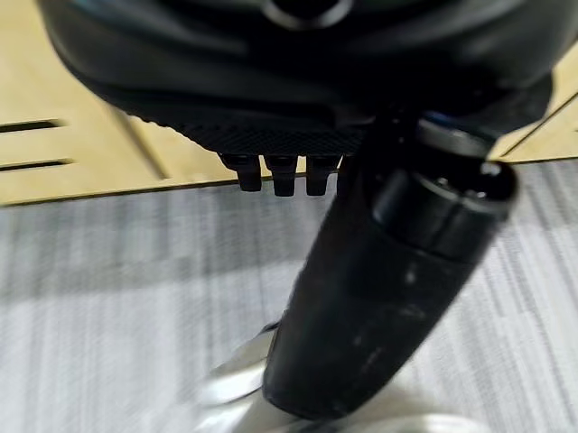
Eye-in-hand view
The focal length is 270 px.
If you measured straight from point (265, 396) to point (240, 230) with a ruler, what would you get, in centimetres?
About 54.9 cm

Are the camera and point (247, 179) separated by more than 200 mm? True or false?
False

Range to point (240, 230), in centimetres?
About 62.3 cm

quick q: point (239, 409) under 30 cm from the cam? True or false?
True

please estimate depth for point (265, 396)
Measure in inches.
About 3.6 in

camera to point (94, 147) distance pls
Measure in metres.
About 0.428 m

